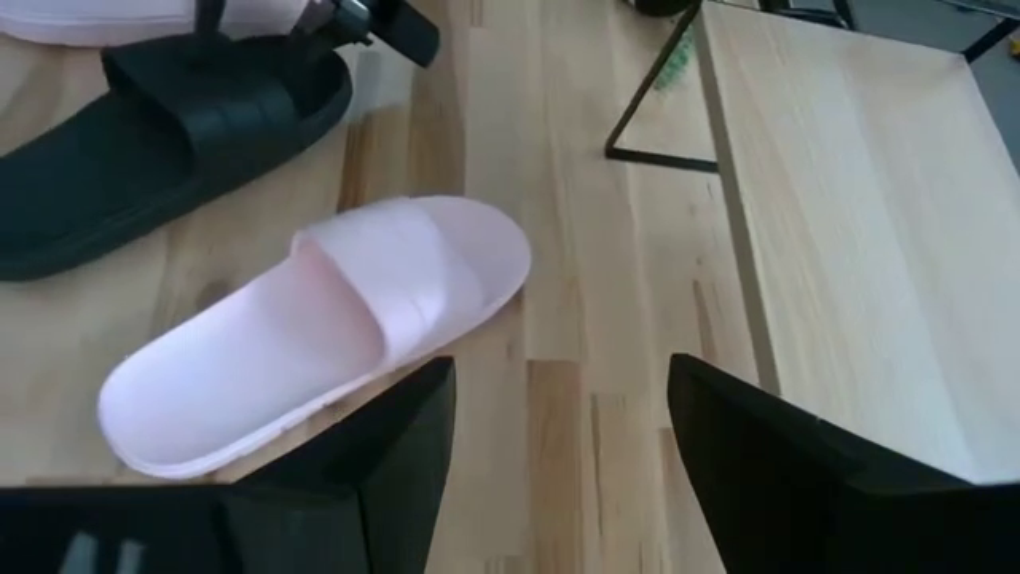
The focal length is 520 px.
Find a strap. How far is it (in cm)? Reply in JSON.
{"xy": [220, 98], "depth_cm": 29.7}
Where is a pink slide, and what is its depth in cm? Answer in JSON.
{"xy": [399, 273], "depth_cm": 28.3}
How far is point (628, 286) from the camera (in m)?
0.39
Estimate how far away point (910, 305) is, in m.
0.25
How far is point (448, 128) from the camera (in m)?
0.40
